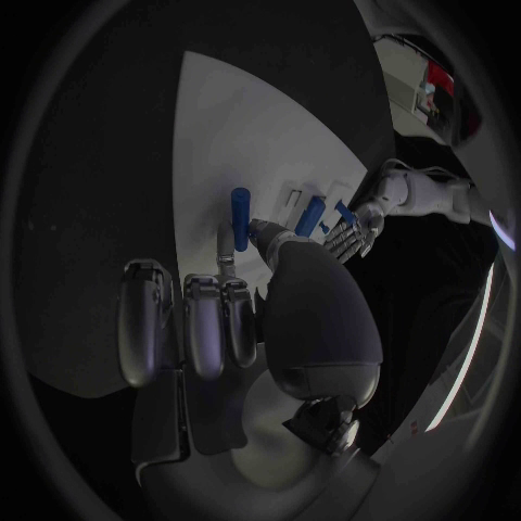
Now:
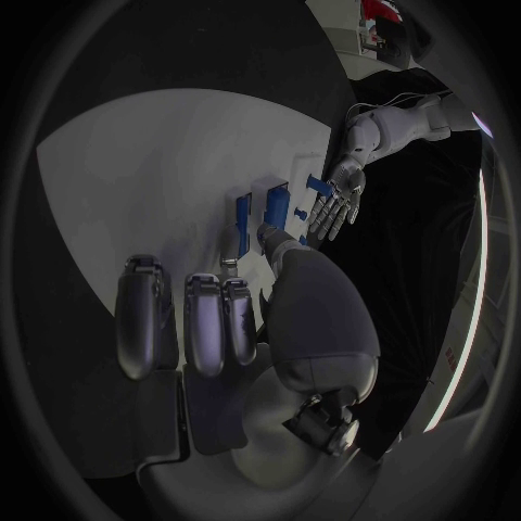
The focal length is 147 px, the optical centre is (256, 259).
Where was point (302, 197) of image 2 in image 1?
[329, 214]
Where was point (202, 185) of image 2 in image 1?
[274, 168]
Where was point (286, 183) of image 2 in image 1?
[324, 197]
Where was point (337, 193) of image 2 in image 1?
[356, 227]
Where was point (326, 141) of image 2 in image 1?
[360, 179]
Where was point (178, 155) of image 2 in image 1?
[269, 139]
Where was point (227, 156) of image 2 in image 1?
[294, 157]
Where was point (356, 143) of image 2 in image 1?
[385, 192]
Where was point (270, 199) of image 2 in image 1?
[312, 203]
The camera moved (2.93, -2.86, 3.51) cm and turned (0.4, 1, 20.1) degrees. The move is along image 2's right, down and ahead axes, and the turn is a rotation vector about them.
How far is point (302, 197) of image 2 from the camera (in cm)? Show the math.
Match in image 1: (329, 214)
Lens distortion: too large to triangulate
Estimated depth: about 24.4 cm
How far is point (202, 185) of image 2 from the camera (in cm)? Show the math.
Match in image 1: (274, 168)
Lens distortion: too large to triangulate
Estimated depth: about 9.8 cm
